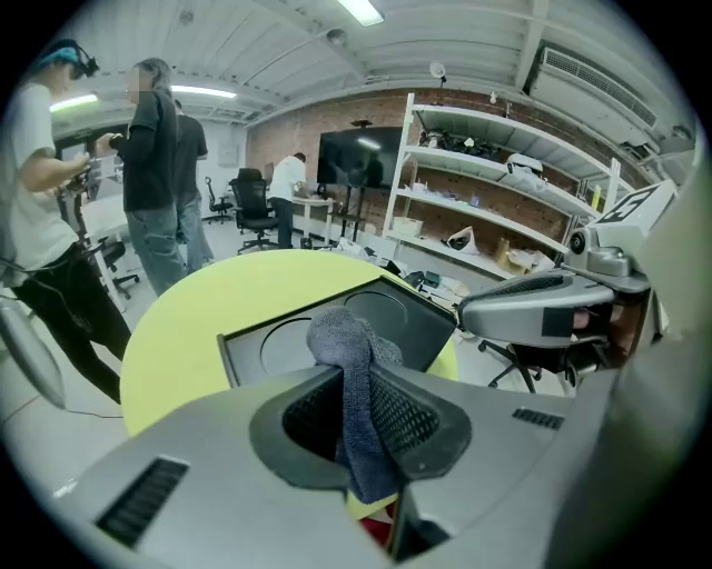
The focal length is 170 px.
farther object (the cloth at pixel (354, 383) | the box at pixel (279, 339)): The box.
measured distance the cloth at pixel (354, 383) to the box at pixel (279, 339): 10.0 cm.
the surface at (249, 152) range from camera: 353.2 cm.
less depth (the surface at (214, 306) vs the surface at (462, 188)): The surface at (214, 306).
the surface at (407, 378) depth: 8.1 cm.
